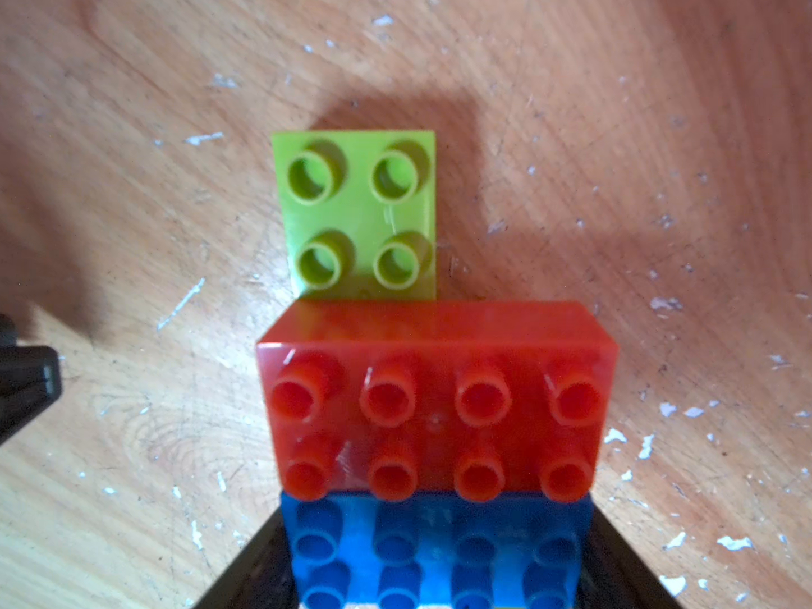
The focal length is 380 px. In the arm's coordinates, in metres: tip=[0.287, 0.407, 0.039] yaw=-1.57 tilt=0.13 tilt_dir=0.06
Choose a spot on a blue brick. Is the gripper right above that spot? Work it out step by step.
Blue brick: pixel (428, 550)
Going straight down, the gripper lands at: (440, 515)
Gap right in the picture ≈ -0.003 m
Gap up in the picture ≈ 0.004 m
Picture right, in the arm's axes = (cos(yaw), sin(yaw)) = (cos(-1.57), sin(-1.57)) = (0.001, -1.000)
Picture up, in the arm's axes = (-sin(yaw), cos(yaw)) = (1.000, 0.001)
Move = gap right × picture right + gap up × picture up = -0.003 × (0.001, -1.000) + 0.004 × (1.000, 0.001) = (0.004, 0.003) m
Goal = tip + move = (0.287, 0.407) + (0.004, 0.003) = (0.291, 0.410) m
Length of the move = √(0.004² + 0.003²) = 0.005 m
Lined up (within 0.02 m)? 0.005 < 0.02, so yes
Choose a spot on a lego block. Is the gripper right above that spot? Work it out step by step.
Lego block: pixel (353, 178)
Going straight down, the gripper lands at: (440, 515)
Gap right in the picture ≈ -0.019 m
Gap up in the picture ≈ 0.075 m
Picture right, in the arm's axes = (cos(yaw), sin(yaw)) = (cos(-1.57), sin(-1.57)) = (0.001, -1.000)
Picture up, in the arm's axes = (-sin(yaw), cos(yaw)) = (1.000, 0.001)
Move = gap right × picture right + gap up × picture up = -0.019 × (0.001, -1.000) + 0.075 × (1.000, 0.001) = (0.075, 0.019) m
Goal = tip + move = (0.287, 0.407) + (0.075, 0.019) = (0.362, 0.426) m
Length of the move = √(0.075² + 0.019²) = 0.077 m
Lined up (within 0.02 m)? 0.077 ≥ 0.02, so no
